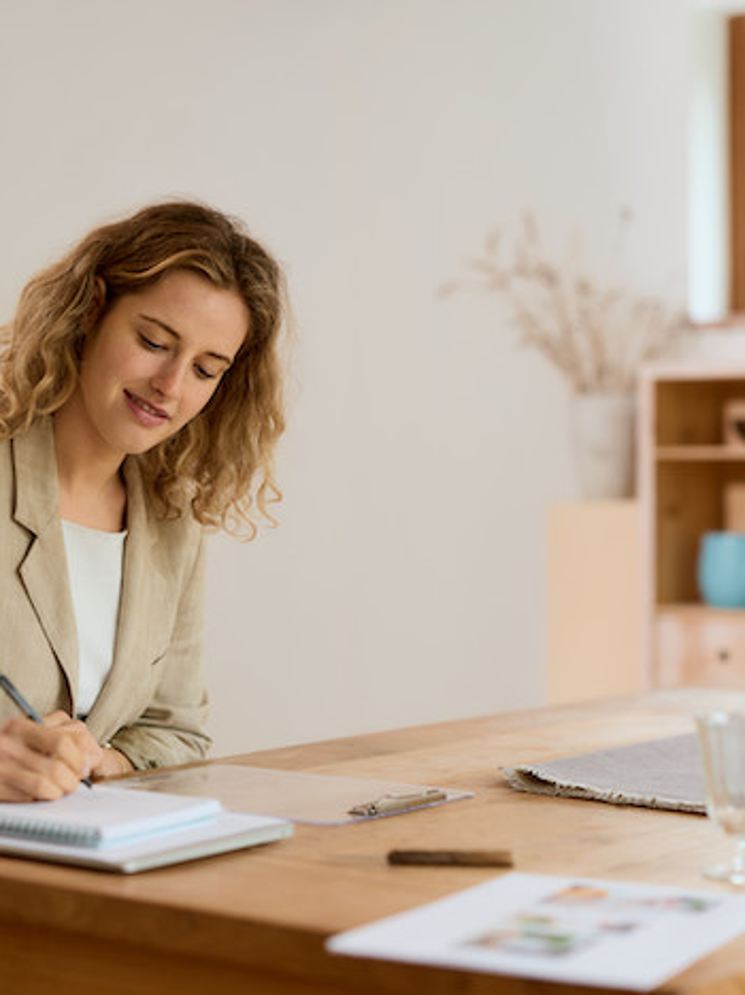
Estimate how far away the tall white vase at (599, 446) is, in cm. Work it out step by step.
Opposite edges: (603, 393), (603, 499)
Real size: about 27.6 cm
Size in pixels = 499 - 393 = 106 px
Focal length: about 1820 px
Depth = focal length * real size / size in pixels = 1820 * 27.6 / 106 = 473.9 cm
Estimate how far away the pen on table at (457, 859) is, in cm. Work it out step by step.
Opposite edges: (386, 857), (512, 860)
Real size: about 10.0 cm
Size in pixels = sqrt((512 - 386)^2 + (860 - 857)^2) = 126 px
Depth = focal length * real size / size in pixels = 1820 * 10.0 / 126 = 144.4 cm
